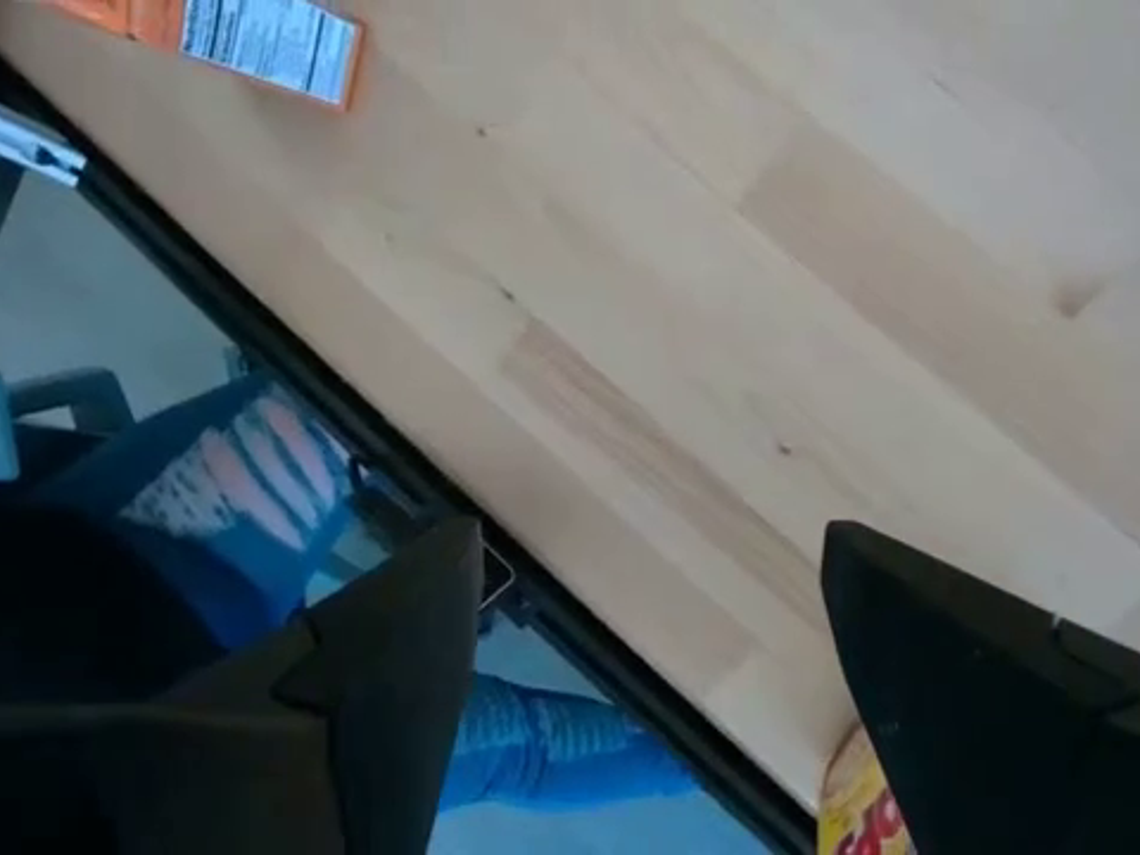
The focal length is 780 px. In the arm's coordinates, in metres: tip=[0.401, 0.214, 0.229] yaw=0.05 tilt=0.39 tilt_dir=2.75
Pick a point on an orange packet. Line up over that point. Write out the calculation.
Orange packet: pixel (276, 39)
Going straight down, the gripper lands at: (807, 364)
Offset right in the picture ≈ -0.213 m
Offset up in the picture ≈ 0.132 m
Picture right, in the arm's axes = (cos(yaw), sin(yaw)) = (cos(0.05), sin(0.05)) = (0.999, 0.050)
Picture up, in the arm's axes = (-sin(yaw), cos(yaw)) = (-0.050, 0.999)
Move = offset right × picture right + offset up × picture up = -0.213 × (0.999, 0.050) + 0.132 × (-0.050, 0.999) = (-0.219, 0.121) m
Goal = tip + move = (0.401, 0.214) + (-0.219, 0.121) = (0.182, 0.335) m
Distance to move = √((-0.219)² + 0.121²) = 0.250 m
Lined up before the move (within 0.02 m)? 0.250 ≥ 0.02, so no
